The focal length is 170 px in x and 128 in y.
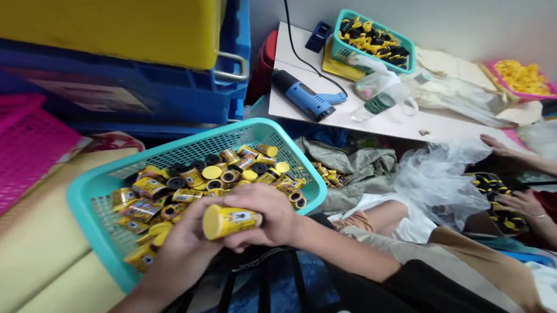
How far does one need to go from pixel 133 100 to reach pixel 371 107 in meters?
0.56

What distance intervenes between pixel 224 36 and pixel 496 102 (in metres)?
1.19

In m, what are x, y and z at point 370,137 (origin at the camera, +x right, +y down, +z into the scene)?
(0.526, -0.146, 0.907)

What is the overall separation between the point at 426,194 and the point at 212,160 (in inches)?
29.40

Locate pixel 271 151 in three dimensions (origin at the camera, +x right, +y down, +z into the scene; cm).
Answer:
(-1.3, -1.7, 37.9)

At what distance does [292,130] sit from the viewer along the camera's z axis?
28.00 inches

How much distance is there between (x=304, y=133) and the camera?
0.70 meters

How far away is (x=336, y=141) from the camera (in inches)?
26.81

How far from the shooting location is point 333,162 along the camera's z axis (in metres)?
0.66

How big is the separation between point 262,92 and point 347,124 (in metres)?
0.44

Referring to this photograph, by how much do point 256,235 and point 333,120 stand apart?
1.626ft

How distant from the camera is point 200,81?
0.21 metres

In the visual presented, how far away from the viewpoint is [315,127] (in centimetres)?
67.6

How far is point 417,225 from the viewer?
2.059 ft

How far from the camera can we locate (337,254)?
0.784 feet

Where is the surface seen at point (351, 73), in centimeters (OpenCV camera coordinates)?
(28.7, -43.4, 61.2)

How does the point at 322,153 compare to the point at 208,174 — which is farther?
the point at 322,153

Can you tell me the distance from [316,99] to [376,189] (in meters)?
0.53

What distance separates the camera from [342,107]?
0.56 m
